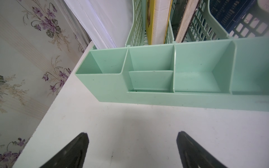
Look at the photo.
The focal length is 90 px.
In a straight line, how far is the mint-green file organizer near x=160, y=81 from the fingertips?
109 mm
